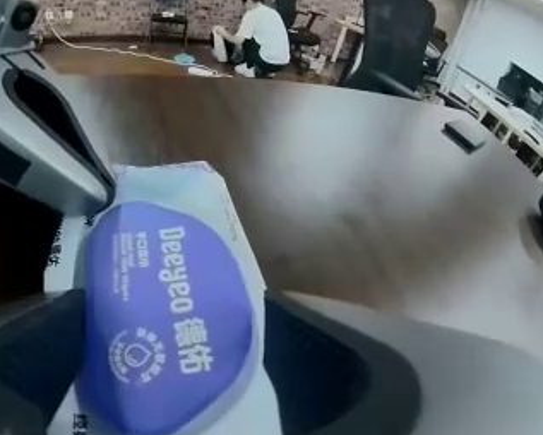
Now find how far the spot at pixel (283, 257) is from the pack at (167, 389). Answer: 0.133 meters
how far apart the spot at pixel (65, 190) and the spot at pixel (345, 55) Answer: 5.010 meters
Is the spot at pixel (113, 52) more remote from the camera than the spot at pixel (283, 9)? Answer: nope
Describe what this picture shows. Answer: A gripper holds a pack of Deeyeo wipes with a purple-blue lid by a shiny brown table, while a person crouches near a brick-patterned wall in the background.
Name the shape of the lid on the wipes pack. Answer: Rounded oval
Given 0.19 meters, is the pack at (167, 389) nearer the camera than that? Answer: yep
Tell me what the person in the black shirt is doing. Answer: The person's shirt is white; they're crouching down.
